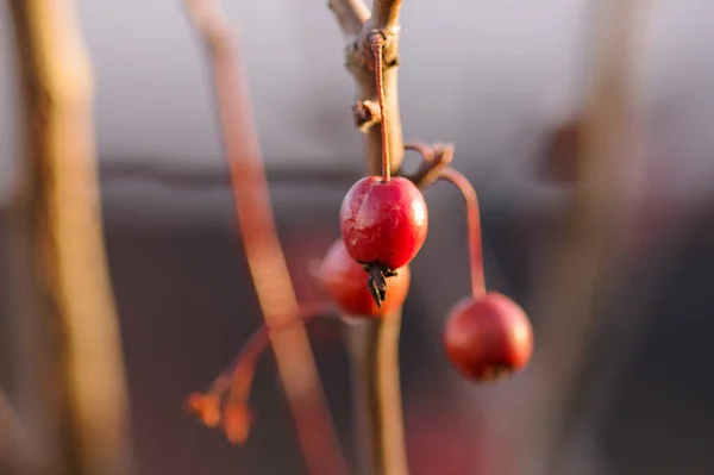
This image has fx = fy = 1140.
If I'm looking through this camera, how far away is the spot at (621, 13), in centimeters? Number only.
24.4

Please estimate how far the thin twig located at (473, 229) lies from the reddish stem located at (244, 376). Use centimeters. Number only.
4.4

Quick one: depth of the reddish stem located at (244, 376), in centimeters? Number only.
17.9

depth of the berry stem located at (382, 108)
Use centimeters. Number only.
12.8

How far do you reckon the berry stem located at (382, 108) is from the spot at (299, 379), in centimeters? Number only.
10.9

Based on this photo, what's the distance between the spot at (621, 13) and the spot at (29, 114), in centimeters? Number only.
12.5

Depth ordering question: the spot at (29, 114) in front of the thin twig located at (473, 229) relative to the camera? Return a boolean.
False

